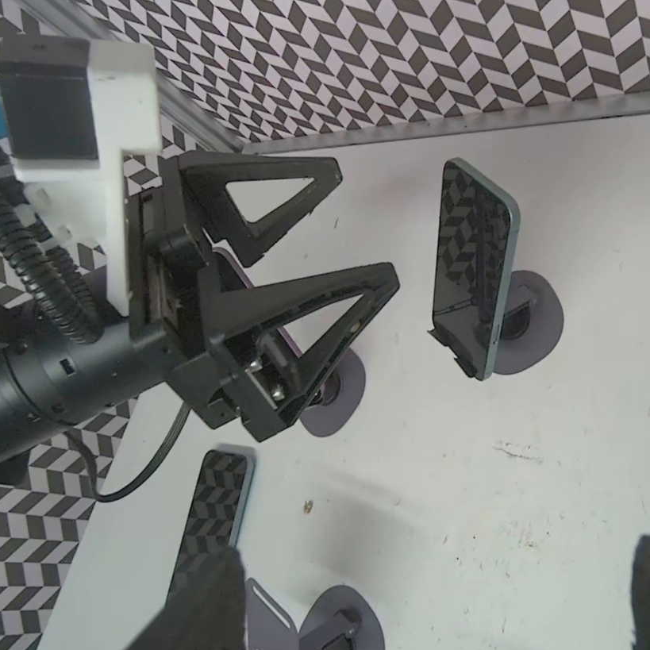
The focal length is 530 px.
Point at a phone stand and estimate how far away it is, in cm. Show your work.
Location: (532, 317)
Edge pixels: (524, 370), (541, 277)
Size in pixels = sqrt((541 - 524)^2 + (370 - 277)^2) = 95 px
Actual size ≈ 7.5 cm
Depth = focal length * actual size / size in pixels = 530 * 7.5 / 95 = 41.8 cm
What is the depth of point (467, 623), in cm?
37.4
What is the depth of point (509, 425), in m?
0.414
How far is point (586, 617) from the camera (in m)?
0.342
